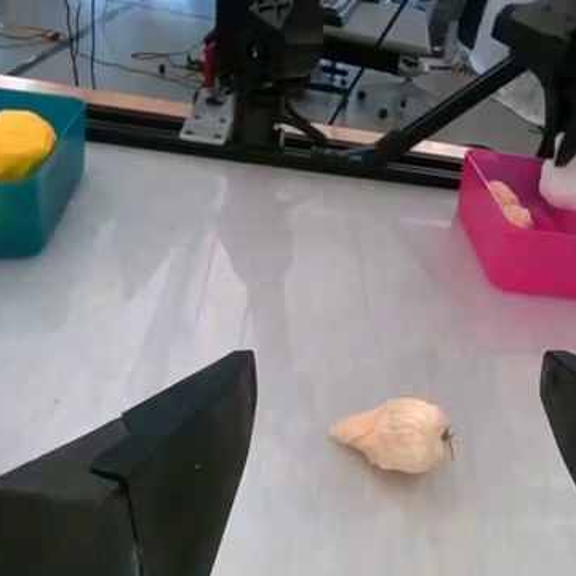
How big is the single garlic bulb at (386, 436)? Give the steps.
True size ≈ 7.0 cm
Edge pixels: (330, 436), (452, 436)
Apparent size = 452 − 330 = 122 px
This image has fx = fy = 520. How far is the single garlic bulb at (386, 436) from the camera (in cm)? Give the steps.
Depth = focal length × true size ÷ apparent size = 520 × 7.0 ÷ 122 = 29.8 cm
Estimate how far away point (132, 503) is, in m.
0.060
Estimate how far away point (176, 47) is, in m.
3.575
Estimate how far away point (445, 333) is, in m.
0.412
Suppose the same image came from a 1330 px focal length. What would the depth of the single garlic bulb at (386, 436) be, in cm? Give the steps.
Depth = focal length × true size ÷ apparent size = 1330 × 7.0 ÷ 122 = 76.3 cm
